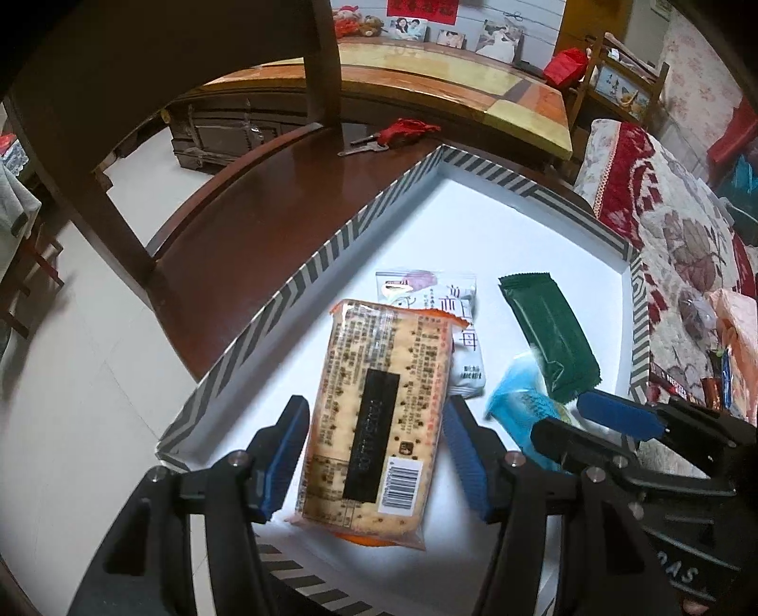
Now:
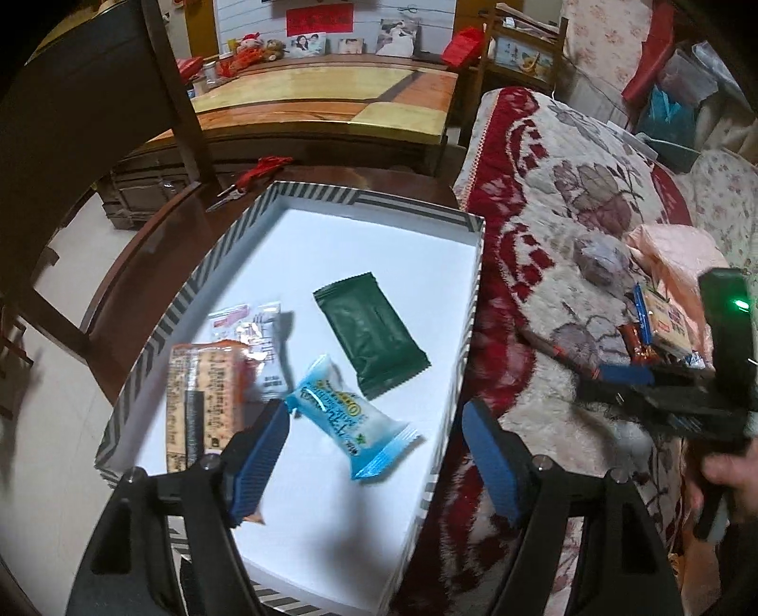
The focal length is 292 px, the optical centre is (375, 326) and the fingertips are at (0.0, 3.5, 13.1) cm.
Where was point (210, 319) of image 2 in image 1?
[375, 276]
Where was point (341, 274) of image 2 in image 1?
[516, 267]
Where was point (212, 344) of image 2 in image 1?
[416, 311]
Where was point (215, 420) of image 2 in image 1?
[413, 417]
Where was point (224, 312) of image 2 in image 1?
[398, 272]
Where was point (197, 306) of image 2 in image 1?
[350, 256]
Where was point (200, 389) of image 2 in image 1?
[394, 371]
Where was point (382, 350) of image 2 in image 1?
[572, 359]
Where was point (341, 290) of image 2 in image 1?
[526, 284]
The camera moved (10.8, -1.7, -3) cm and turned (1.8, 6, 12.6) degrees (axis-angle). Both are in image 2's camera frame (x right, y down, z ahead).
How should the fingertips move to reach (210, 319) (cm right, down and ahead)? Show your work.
Match in image 1: (375, 276)
Lens distortion: too large to triangulate
Depth ≈ 20.6 cm
Right of the camera ≈ -13.2 cm
Down from the camera ≈ -0.6 cm
Offset = (right, down, depth) − fingertips = (-13.2, -0.6, 20.6) − (0.0, 3.5, 13.1) = (-13.2, -4.1, 7.5) cm
Would the fingertips close on that exact spot? no
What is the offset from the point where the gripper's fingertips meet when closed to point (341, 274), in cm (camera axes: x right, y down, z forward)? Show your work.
Match in image 1: (516, 267)
Lens distortion: too large to triangulate
Depth ≈ 24.9 cm
Right of the camera ≈ -2.9 cm
Down from the camera ≈ -4.6 cm
Offset = (right, down, depth) − fingertips = (-2.9, -4.6, 24.9) − (0.0, 3.5, 13.1) = (-2.9, -8.1, 11.8) cm
Would the fingertips close on that exact spot? no
